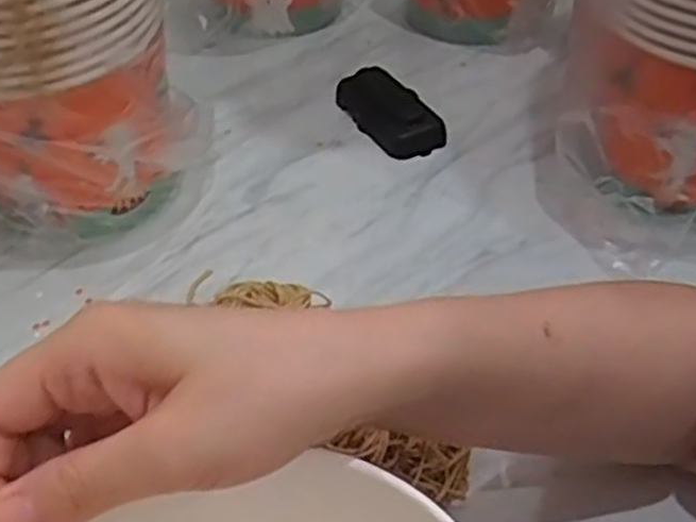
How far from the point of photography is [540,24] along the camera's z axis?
72.4 cm

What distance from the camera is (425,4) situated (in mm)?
732

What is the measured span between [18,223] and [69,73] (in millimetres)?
127

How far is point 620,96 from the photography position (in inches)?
19.51

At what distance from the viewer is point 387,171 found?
1.976 ft

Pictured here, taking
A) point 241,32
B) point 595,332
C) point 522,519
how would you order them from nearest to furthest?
point 595,332
point 522,519
point 241,32

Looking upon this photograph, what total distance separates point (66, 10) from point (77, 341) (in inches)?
10.42

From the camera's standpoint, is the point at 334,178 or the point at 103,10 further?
the point at 334,178

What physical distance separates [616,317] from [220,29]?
508 millimetres

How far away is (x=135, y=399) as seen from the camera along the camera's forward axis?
0.239 meters

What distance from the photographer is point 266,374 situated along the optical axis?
235 mm

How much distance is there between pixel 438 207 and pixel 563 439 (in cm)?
25.8

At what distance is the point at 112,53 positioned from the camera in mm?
457

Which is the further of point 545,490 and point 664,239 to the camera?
point 664,239

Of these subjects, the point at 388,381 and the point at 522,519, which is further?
the point at 522,519

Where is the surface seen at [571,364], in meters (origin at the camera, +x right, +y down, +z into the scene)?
(0.088, 0.041, 0.315)

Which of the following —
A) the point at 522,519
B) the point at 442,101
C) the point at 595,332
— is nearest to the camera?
the point at 595,332

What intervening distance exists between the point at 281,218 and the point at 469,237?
0.135 m

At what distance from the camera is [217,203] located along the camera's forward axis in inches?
23.56

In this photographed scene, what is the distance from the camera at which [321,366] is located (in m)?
0.241

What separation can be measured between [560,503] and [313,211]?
0.267m

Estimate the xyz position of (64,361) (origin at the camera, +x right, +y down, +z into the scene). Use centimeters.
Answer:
(-8.4, 3.0, 23.4)

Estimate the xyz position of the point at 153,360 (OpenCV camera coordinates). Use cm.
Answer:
(-5.7, 2.9, 23.2)
